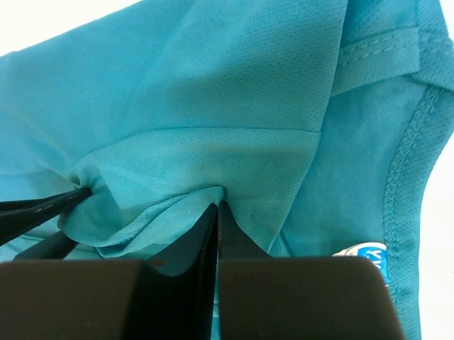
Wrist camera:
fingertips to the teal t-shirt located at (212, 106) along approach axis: 2 cm.
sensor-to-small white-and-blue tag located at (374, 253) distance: 12 cm.
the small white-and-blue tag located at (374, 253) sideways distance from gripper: Right 7 cm.
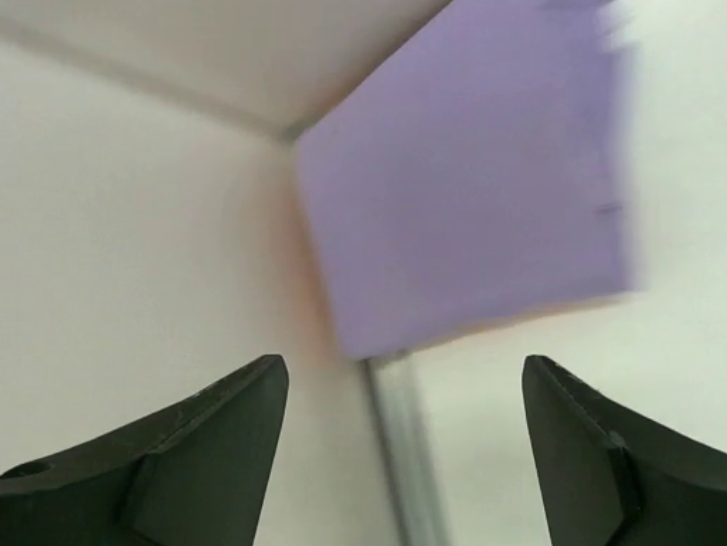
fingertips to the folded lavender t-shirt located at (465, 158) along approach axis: 25 cm.
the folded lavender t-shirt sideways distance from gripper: Right 4 cm.
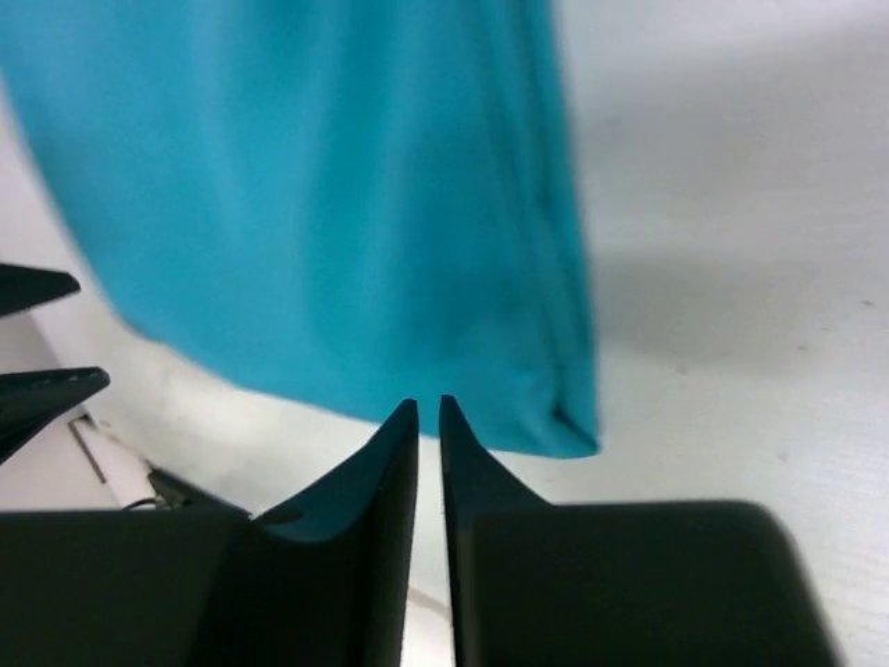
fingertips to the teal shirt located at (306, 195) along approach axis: 7 cm.
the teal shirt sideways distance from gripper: Left 4 cm.
